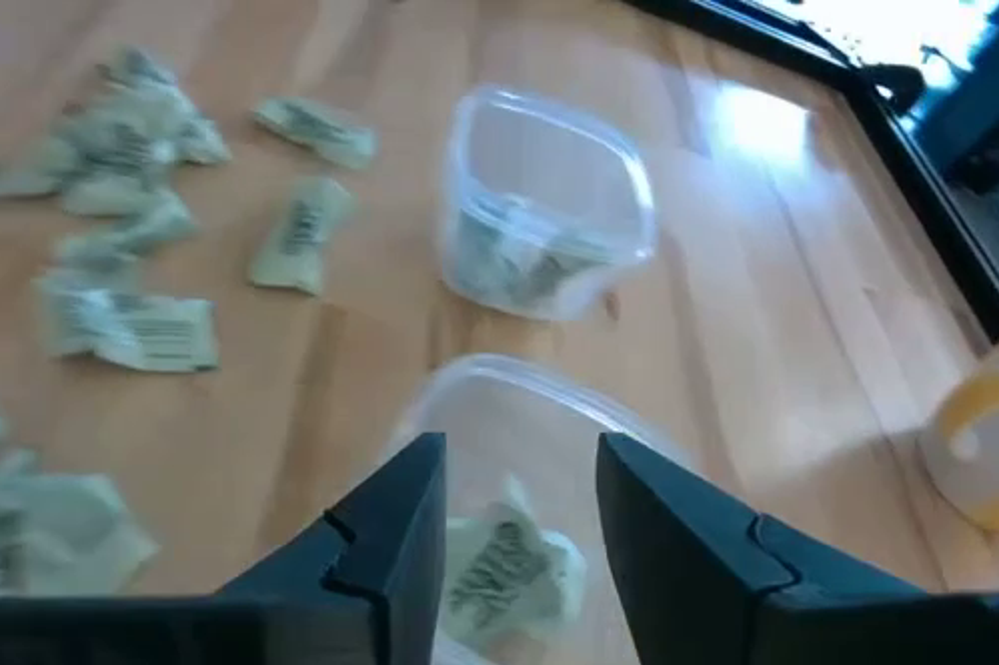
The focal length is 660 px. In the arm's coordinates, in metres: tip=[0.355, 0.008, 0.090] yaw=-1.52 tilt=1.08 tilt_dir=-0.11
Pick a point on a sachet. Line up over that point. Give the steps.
Sachet: pixel (499, 567)
Going straight down, the gripper lands at: (409, 645)
Offset right in the picture ≈ 0.022 m
Offset up in the picture ≈ 0.019 m
Picture right, in the arm's axes = (cos(yaw), sin(yaw)) = (cos(-1.52), sin(-1.52)) = (0.051, -0.999)
Picture up, in the arm's axes = (-sin(yaw), cos(yaw)) = (0.999, 0.051)
Move = offset right * picture right + offset up * picture up = 0.022 * (0.051, -0.999) + 0.019 * (0.999, 0.051) = (0.020, -0.021) m
New position = tip + move = (0.355, 0.008) + (0.020, -0.021) = (0.375, -0.013) m
Distance to move = sqrt(0.020^2 + (-0.021)^2) = 0.029 m
Lined up before moving (within 0.02 m)? 0.029 >= 0.02, so no
